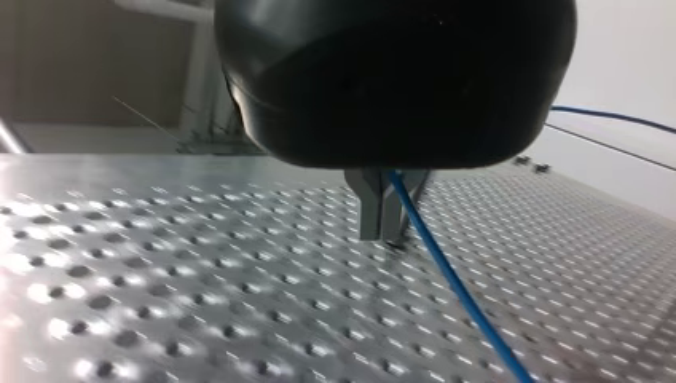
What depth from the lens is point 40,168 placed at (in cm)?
23.4

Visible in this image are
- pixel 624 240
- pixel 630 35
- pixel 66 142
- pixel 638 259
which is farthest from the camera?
pixel 66 142

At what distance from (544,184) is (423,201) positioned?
0.888ft

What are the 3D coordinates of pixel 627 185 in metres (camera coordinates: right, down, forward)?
(0.587, -0.043, 1.006)

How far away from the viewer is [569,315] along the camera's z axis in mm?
253

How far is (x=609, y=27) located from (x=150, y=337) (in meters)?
1.31

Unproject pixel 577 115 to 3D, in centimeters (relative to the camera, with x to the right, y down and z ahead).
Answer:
(57.5, -22.3, 119.3)

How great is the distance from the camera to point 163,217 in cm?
22.3

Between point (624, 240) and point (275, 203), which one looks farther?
point (624, 240)

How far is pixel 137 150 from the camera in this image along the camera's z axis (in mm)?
2135

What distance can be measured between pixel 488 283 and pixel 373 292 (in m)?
0.08

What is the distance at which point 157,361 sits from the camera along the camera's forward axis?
0.14m

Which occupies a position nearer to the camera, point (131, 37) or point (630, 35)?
point (630, 35)

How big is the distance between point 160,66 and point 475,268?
2.43 metres

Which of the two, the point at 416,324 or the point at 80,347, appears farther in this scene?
the point at 416,324

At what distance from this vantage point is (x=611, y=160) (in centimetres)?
102.1

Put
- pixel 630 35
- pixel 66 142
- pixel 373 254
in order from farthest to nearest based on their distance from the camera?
pixel 66 142, pixel 630 35, pixel 373 254

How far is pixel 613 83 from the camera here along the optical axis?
3.843 feet

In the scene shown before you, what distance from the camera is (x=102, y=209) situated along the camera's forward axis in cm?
21.4

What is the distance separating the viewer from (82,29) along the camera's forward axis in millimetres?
2068

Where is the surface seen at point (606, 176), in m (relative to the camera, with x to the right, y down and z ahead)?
(0.557, -0.064, 1.031)

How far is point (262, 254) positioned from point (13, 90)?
2265 millimetres

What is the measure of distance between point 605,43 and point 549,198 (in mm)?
873
